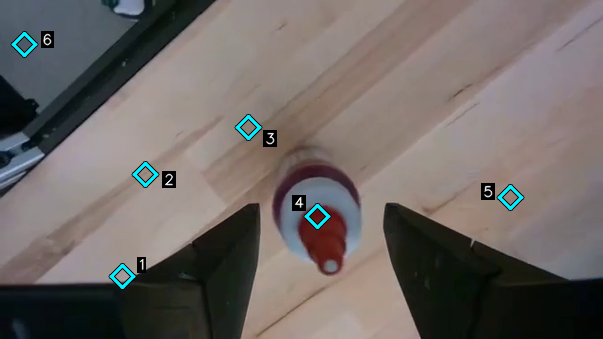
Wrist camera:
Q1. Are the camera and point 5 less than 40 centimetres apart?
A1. yes

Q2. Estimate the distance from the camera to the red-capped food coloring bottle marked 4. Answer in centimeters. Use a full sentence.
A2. Seen from the camera, the red-capped food coloring bottle marked 4 lies at a depth of 9 centimetres.

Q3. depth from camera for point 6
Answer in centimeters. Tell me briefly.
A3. The image puts point 6 at a depth of 18 centimetres.

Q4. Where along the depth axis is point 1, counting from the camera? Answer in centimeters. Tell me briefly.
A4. Measured from the camera, point 1 is 20 centimetres away.

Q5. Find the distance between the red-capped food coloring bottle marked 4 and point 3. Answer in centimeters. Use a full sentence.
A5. The 3D distance between the red-capped food coloring bottle marked 4 and point 3 comes to 11 centimetres.

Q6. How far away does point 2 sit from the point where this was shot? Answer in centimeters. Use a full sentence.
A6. From where the picture was taken, point 2 is about 19 centimetres away.

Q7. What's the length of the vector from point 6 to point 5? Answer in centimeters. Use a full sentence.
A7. The vector from point 6 to point 5 has a length of 31 centimetres.

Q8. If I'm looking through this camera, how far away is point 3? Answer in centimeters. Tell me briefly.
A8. Point 3 appears at a camera distance of 19 centimetres.

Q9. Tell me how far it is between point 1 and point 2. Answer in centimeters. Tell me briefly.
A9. The Euclidean distance from point 1 to point 2 measures 7 centimetres.

